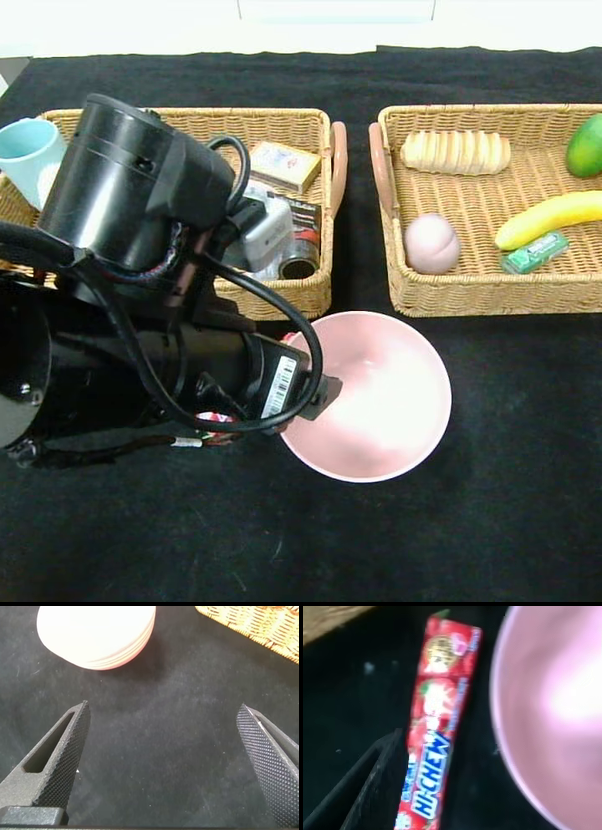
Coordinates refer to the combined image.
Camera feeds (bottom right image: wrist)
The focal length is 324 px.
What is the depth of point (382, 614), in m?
0.185
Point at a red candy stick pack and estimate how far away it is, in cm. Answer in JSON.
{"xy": [435, 768], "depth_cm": 18.1}
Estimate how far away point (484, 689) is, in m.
0.198
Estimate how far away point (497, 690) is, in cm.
13.1
